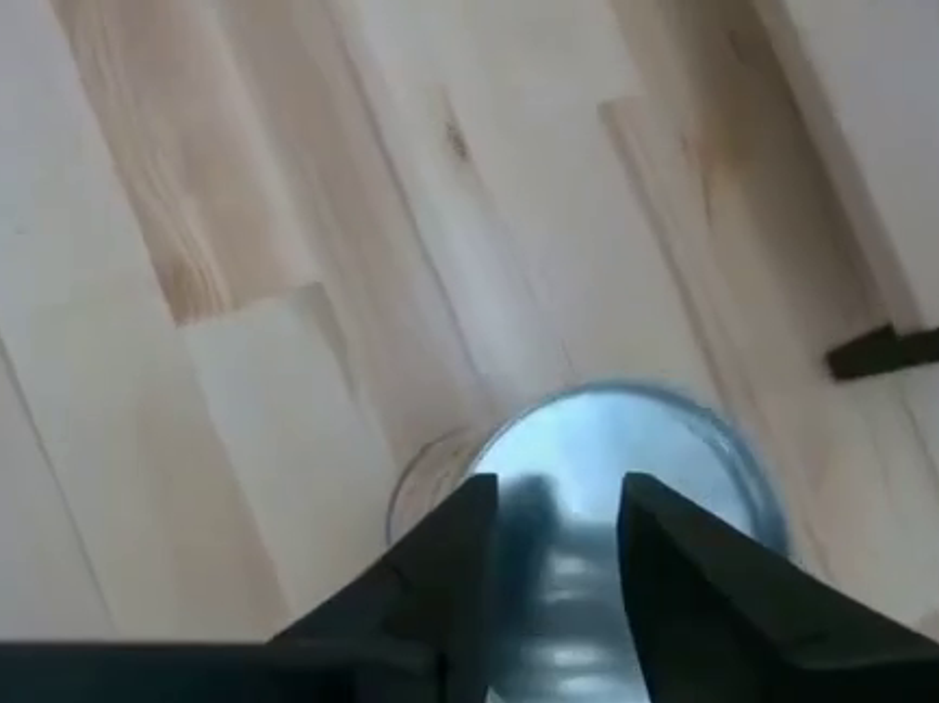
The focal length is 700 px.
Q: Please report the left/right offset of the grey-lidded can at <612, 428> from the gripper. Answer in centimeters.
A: right by 1.1 centimeters
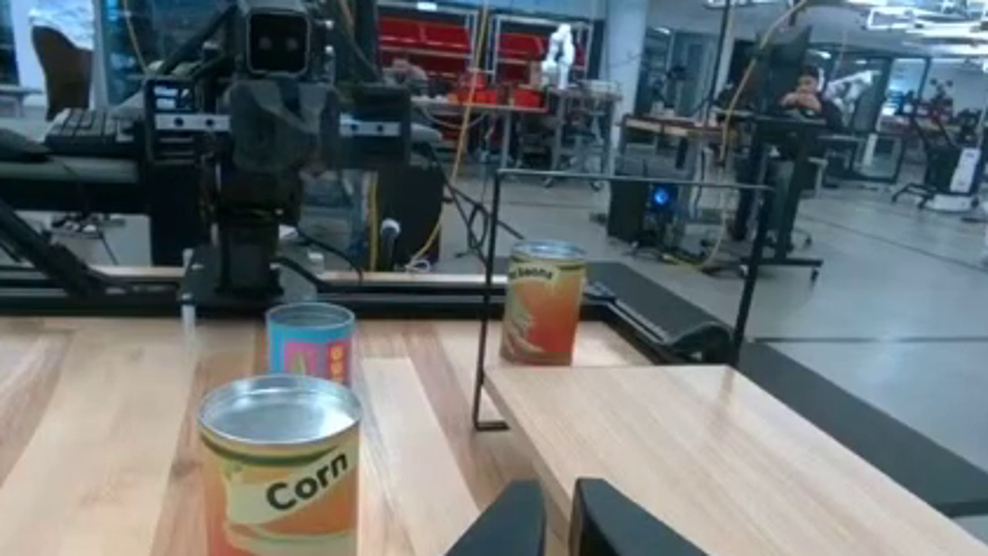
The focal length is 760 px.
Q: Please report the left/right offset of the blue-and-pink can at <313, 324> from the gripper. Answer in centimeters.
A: left by 11.0 centimeters
